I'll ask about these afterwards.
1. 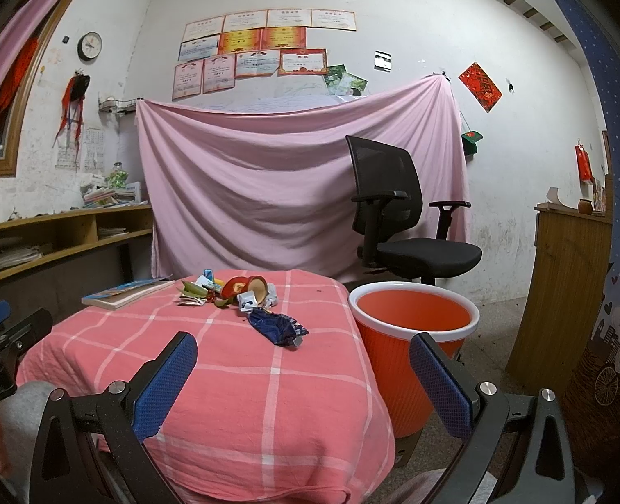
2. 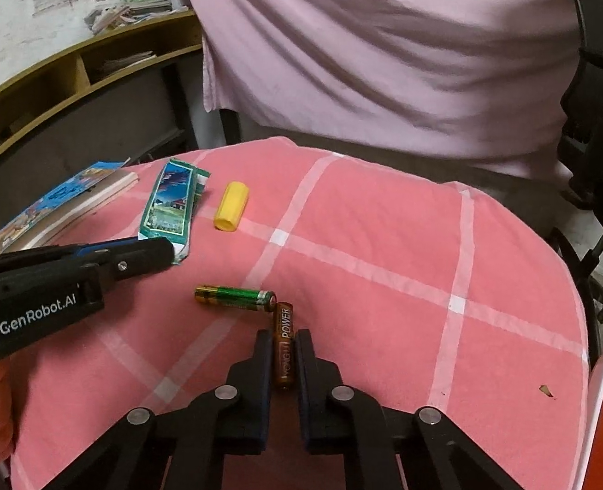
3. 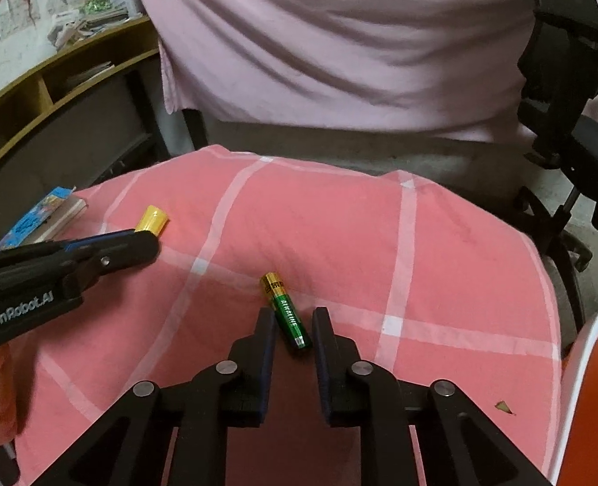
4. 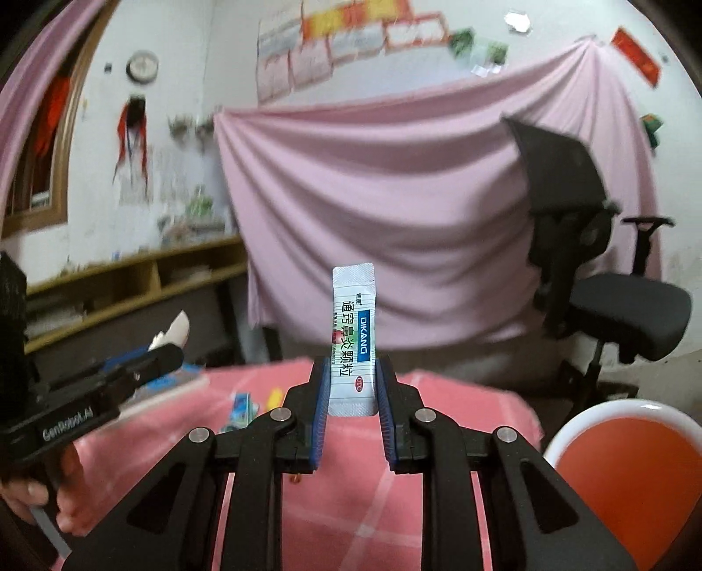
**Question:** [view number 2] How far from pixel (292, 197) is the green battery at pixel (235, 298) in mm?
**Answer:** 80

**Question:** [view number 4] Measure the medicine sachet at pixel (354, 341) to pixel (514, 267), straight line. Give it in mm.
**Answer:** 898

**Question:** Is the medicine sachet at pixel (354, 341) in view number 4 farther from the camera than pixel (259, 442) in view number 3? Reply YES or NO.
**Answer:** YES

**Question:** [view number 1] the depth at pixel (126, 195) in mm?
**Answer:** 1064

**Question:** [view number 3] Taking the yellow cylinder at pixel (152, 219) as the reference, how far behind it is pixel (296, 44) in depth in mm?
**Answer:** 485

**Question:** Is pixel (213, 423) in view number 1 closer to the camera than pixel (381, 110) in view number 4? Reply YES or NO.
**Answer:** YES

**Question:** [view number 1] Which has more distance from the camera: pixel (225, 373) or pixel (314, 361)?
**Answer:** pixel (314, 361)

